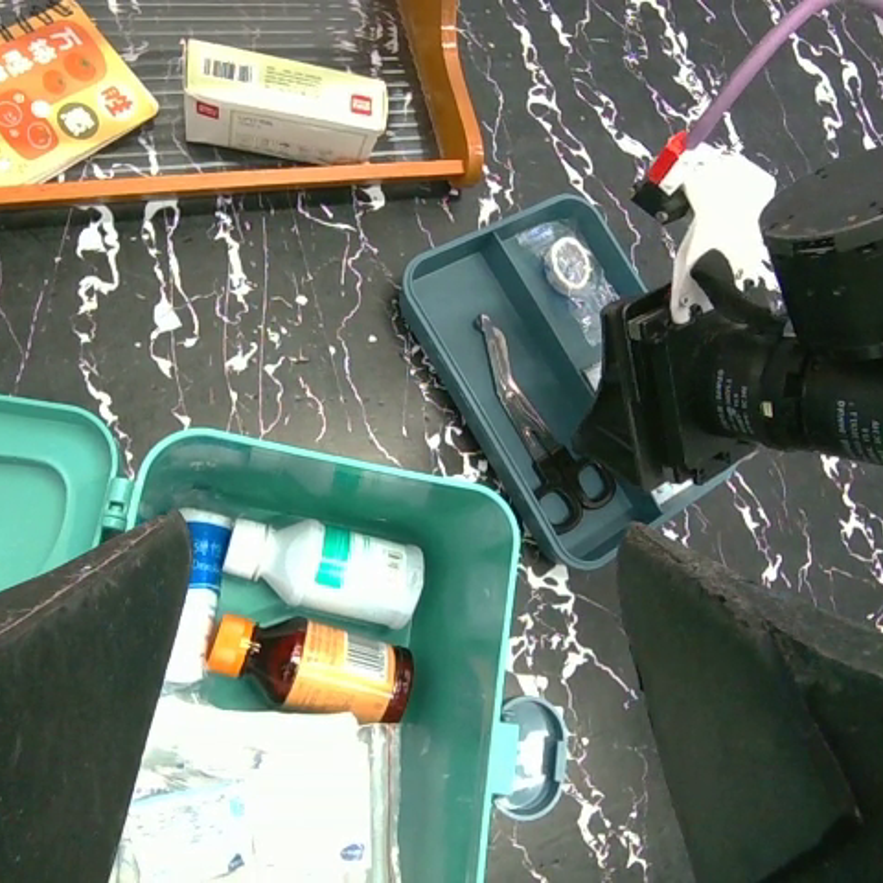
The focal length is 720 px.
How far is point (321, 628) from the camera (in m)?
0.358
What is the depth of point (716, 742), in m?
0.100
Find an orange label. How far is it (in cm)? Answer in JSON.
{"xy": [344, 672], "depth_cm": 34.8}
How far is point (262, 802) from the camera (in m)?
0.300
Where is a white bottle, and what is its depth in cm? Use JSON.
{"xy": [337, 571], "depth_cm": 35.8}
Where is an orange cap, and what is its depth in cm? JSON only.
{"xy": [234, 633], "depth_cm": 34.7}
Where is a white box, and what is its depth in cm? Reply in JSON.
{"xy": [256, 102], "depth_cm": 39.5}
